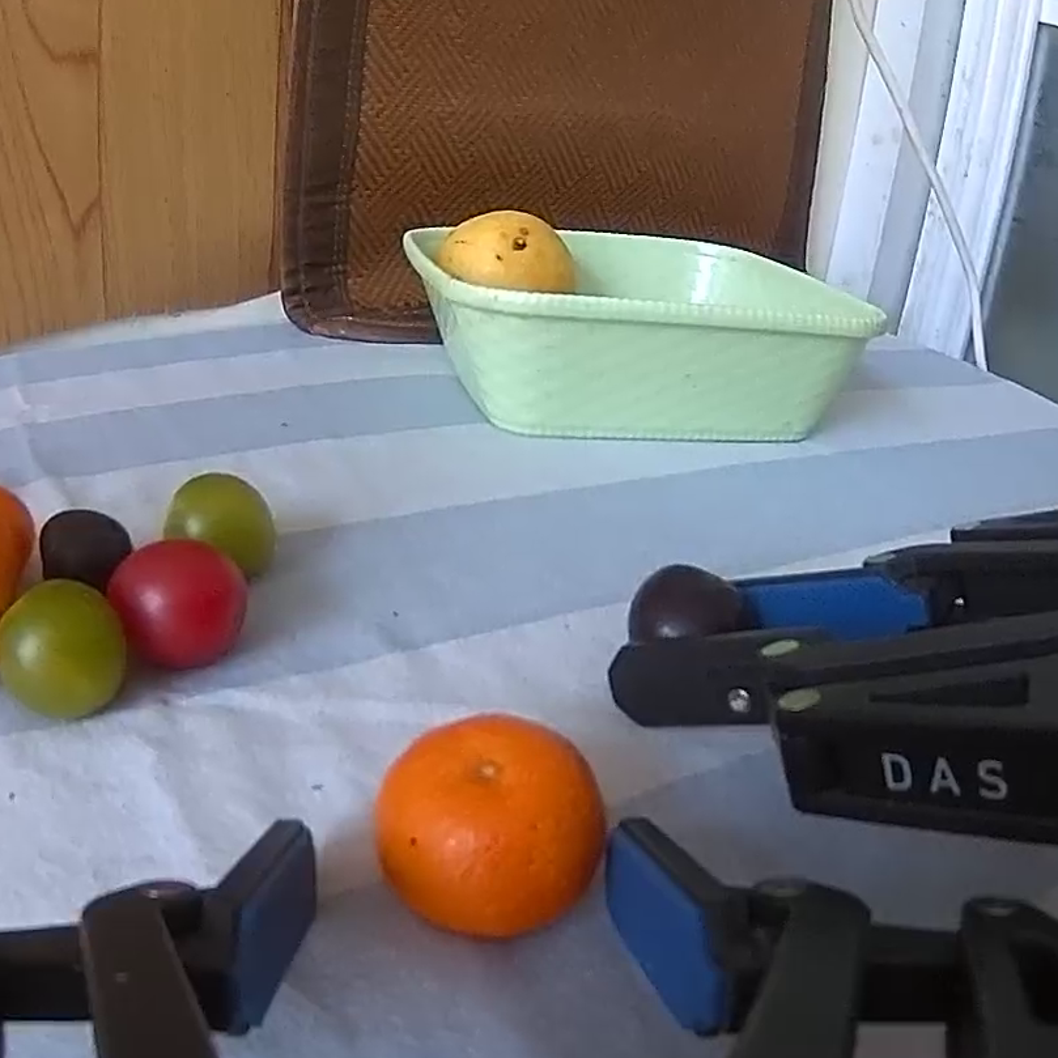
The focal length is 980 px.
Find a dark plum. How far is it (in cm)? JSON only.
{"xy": [85, 547], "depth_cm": 22.2}
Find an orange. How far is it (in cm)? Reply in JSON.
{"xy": [489, 824], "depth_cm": 14.2}
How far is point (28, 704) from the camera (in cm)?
18.7
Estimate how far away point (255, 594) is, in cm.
24.3
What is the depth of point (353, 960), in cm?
15.3
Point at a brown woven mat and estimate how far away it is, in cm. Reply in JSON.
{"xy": [555, 45], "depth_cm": 47.1}
